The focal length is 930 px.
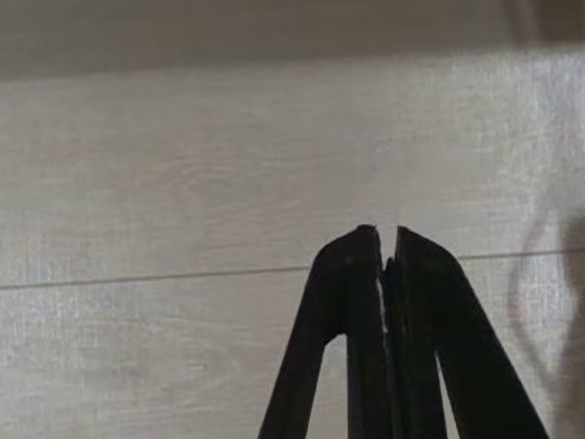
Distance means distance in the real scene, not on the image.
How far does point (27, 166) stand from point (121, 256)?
0.078 m

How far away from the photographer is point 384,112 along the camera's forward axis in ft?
1.838

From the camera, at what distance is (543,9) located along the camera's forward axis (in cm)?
55.9

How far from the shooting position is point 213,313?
1.832 feet

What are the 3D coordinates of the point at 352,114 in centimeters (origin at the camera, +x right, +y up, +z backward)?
(3.7, 6.3, -56.1)

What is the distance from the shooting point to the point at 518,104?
558 millimetres

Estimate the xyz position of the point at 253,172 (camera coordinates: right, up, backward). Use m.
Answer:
(-0.023, 0.028, -0.561)

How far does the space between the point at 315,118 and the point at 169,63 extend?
9.4 cm

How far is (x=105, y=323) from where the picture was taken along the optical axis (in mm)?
560

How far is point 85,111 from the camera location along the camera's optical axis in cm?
56.6

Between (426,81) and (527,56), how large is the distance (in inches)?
2.42

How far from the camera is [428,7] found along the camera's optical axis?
1.841 feet

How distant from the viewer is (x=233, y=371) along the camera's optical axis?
0.557m

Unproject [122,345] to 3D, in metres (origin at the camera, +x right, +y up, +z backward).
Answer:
(-0.102, -0.076, -0.559)

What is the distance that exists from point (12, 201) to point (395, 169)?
0.762 feet

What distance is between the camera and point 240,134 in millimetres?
562

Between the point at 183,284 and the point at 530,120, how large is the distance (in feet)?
0.753

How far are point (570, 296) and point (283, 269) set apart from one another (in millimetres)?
173
